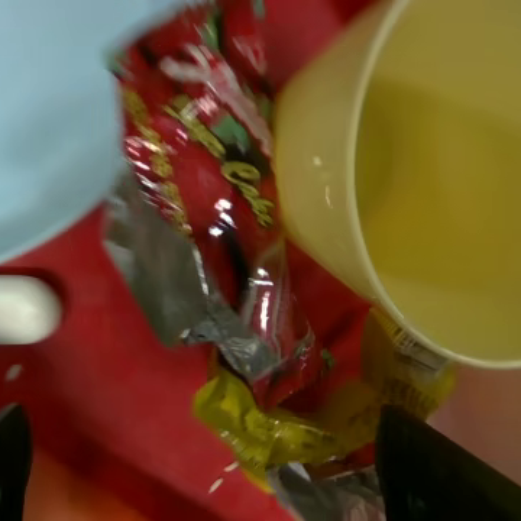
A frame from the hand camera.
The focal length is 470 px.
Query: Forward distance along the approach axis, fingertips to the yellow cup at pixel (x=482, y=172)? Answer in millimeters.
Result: 49
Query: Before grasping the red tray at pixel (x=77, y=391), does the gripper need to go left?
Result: yep
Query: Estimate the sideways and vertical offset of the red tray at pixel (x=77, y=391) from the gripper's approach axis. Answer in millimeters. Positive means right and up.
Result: [-43, -35]
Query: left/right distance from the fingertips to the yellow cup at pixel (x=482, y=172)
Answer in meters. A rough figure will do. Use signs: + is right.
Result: +0.07
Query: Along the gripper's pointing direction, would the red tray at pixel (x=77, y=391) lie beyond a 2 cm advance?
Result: yep
